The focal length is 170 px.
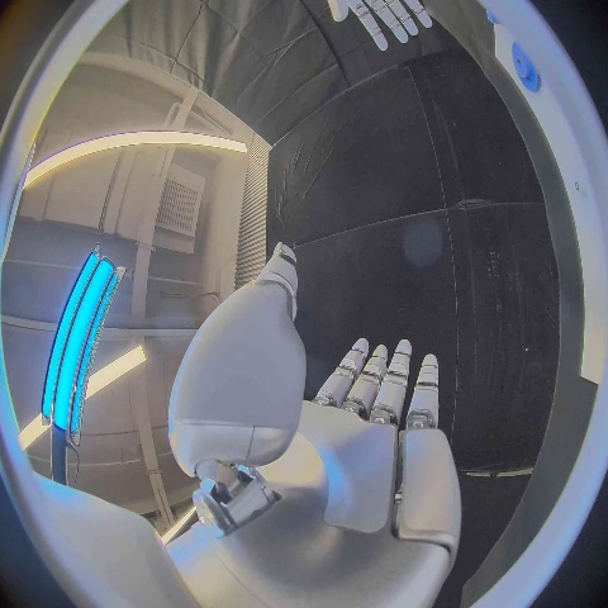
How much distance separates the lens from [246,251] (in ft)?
4.23

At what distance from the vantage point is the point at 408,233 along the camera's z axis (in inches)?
21.57

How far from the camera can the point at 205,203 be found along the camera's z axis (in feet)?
5.56

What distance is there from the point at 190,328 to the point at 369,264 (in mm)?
1661

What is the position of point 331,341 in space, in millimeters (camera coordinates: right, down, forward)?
(103, 124, 724)

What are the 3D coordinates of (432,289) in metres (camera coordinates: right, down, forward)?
(0.423, -0.041, 0.492)

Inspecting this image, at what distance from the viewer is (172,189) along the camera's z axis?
1.40 meters

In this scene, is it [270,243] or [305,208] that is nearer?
[305,208]

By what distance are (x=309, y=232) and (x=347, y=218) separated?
216 millimetres

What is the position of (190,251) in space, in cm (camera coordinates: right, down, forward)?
(-128.9, -47.3, 162.8)

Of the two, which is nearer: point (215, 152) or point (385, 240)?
point (385, 240)

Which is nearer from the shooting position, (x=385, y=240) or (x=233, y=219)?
(x=385, y=240)

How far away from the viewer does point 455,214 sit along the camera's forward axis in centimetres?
43.0

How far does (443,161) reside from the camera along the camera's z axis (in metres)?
0.44

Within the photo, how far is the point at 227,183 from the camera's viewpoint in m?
1.58

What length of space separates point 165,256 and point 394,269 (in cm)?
198.0

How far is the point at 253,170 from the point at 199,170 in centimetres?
92.4

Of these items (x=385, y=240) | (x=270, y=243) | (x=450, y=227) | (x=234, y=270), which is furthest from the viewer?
(x=234, y=270)

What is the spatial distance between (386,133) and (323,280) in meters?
0.62

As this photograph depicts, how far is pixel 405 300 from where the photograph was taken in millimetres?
551

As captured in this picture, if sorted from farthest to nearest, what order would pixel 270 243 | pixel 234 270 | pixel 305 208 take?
1. pixel 234 270
2. pixel 270 243
3. pixel 305 208

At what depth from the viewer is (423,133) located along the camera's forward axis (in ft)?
1.54

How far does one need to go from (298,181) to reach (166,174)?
5.156ft
